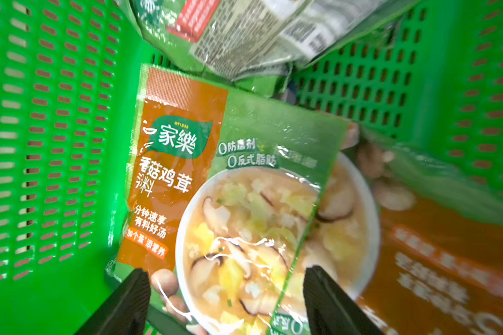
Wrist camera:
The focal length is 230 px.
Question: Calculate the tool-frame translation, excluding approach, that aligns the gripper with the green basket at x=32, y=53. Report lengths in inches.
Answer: Left 4.1 inches; up 3.1 inches

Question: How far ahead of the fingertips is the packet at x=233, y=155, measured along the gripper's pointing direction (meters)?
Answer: 0.051 meters

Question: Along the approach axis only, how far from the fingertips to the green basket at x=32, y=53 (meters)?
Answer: 0.064 meters

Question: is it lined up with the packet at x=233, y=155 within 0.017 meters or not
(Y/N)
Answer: N

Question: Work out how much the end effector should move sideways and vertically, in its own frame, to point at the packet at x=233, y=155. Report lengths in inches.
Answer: Right 0.1 inches; up 1.2 inches

